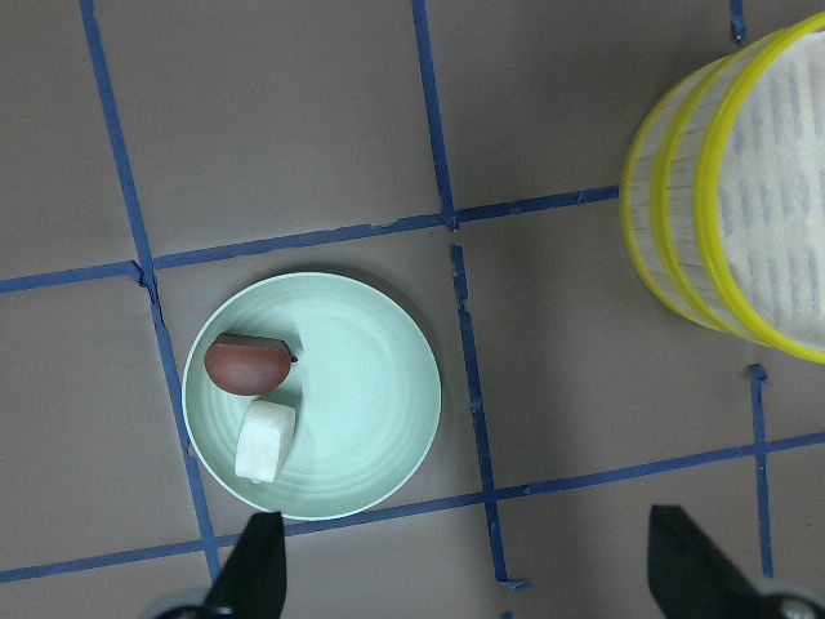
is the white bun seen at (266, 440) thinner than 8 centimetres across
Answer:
Yes.
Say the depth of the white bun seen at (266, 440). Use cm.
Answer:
Around 45.1 centimetres.
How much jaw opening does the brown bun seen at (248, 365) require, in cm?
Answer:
Around 6.3 centimetres.
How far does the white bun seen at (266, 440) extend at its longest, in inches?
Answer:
Around 2.5 inches.
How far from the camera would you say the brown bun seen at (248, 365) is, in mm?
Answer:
Around 450 millimetres.
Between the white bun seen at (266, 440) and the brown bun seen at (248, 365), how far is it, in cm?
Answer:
Around 5.8 centimetres.
